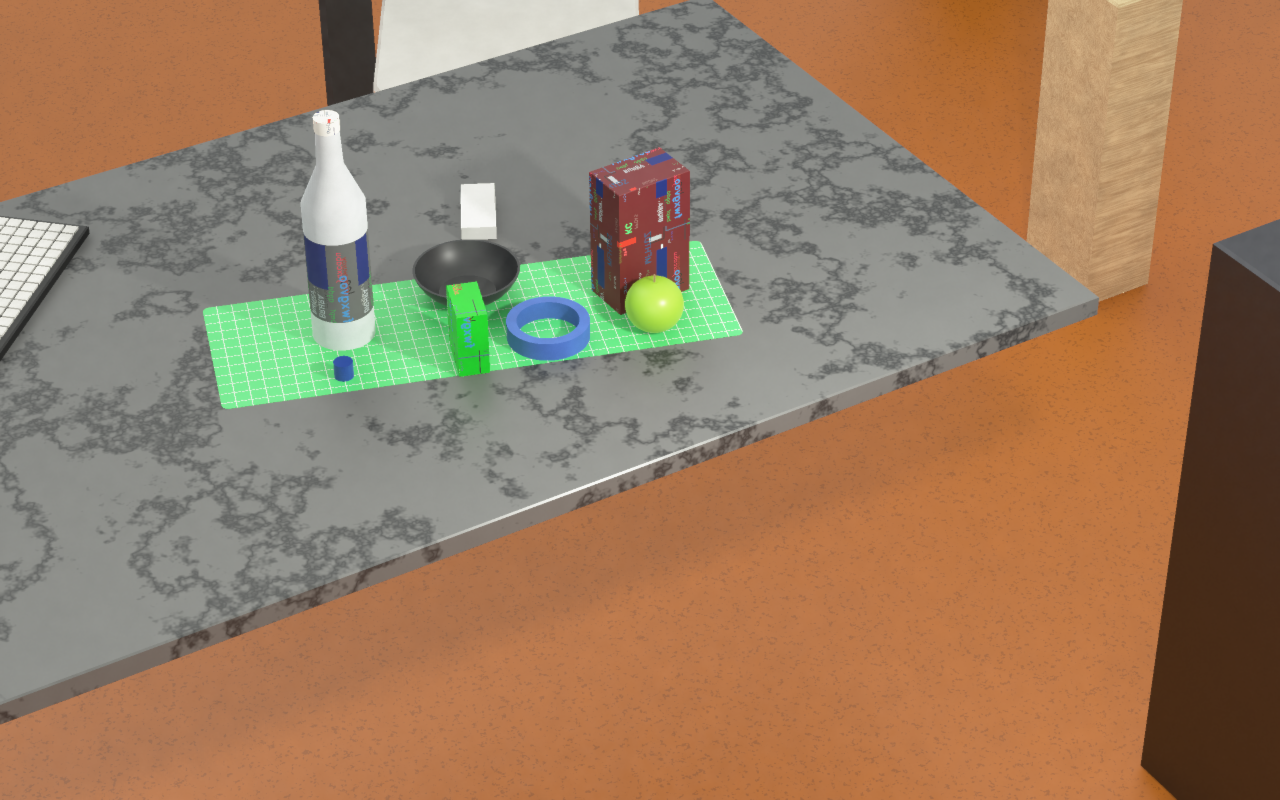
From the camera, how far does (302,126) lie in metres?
3.74

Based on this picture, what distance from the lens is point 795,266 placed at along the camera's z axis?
346.1cm

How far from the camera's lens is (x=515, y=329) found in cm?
331.2

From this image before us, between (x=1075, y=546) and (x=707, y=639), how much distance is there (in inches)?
24.05

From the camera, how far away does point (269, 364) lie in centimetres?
329.9

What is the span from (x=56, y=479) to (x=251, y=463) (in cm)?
21.8

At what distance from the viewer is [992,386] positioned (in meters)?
4.63

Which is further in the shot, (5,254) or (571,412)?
(5,254)

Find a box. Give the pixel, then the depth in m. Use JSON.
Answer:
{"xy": [468, 329], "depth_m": 3.239}

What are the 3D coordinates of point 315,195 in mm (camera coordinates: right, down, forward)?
(-375, -237, 3210)

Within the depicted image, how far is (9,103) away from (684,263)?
2.41m

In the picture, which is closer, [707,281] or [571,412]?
[571,412]

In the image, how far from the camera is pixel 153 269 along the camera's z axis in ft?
11.37

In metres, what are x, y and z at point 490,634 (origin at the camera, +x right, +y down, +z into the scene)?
(-0.223, 0.349, 4.132)

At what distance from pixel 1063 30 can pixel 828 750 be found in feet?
4.51

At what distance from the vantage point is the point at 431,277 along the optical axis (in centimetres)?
342.1

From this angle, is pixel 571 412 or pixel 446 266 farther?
pixel 446 266

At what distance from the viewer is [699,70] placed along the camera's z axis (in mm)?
3857
